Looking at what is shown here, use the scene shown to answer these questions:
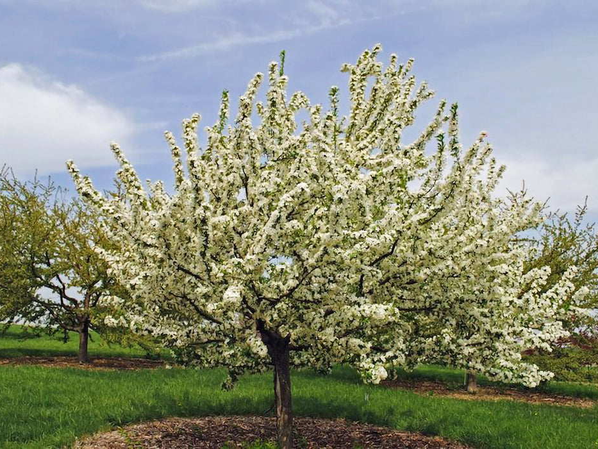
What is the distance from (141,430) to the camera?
10.8m

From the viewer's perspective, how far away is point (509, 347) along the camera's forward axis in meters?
8.36

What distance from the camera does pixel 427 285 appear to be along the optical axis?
8188 millimetres

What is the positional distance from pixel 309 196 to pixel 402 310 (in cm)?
252

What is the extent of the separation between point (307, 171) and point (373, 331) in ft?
9.04

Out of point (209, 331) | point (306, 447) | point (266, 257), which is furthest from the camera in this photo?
point (306, 447)

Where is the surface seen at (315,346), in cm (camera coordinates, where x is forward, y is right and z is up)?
(836, 25, -181)

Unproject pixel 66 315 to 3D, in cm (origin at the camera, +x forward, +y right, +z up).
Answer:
(2238, -929, -362)

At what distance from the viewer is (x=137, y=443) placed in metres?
9.92

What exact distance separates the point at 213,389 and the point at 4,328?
12698 millimetres

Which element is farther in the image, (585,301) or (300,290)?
(585,301)

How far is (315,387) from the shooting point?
1570 cm

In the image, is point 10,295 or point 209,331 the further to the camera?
point 10,295

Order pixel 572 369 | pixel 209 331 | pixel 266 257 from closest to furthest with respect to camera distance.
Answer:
pixel 266 257 < pixel 209 331 < pixel 572 369

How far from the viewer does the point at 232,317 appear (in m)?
8.01

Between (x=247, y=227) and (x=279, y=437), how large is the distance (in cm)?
359

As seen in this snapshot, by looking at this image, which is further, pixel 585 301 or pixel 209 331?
pixel 585 301

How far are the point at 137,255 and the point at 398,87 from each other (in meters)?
5.84

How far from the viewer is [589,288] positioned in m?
18.7

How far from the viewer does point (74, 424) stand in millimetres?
10674

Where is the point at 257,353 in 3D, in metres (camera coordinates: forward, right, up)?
(8.24, -0.60, -1.89)

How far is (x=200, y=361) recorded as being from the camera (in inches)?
365

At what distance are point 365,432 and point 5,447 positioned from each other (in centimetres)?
662
